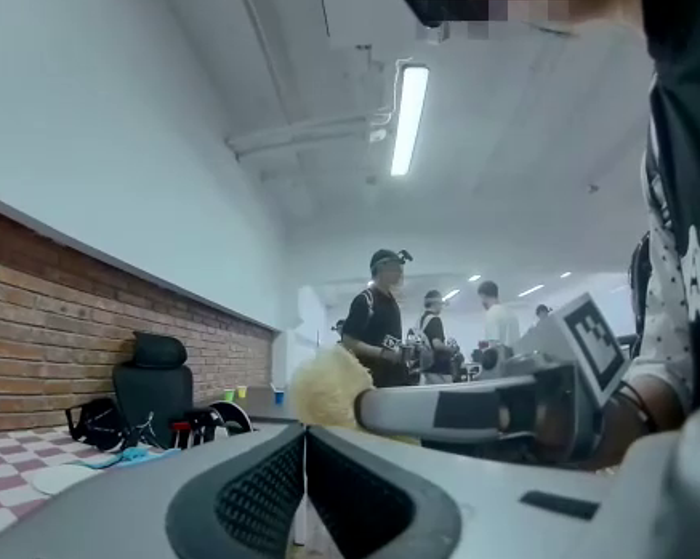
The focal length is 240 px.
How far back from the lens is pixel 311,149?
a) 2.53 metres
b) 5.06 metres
a) 2.53 metres
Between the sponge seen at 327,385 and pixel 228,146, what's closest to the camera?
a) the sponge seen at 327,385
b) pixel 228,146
a) the sponge seen at 327,385
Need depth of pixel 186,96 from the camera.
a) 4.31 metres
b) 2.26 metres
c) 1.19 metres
c) 1.19 metres
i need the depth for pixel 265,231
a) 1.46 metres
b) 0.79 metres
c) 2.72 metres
c) 2.72 metres
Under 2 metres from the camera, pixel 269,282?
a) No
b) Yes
a) No
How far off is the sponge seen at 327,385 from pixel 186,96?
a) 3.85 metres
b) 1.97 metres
b) 1.97 metres
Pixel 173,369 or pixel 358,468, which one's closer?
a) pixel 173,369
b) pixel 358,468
b) pixel 358,468
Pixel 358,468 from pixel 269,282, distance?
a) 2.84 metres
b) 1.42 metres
a) 2.84 metres
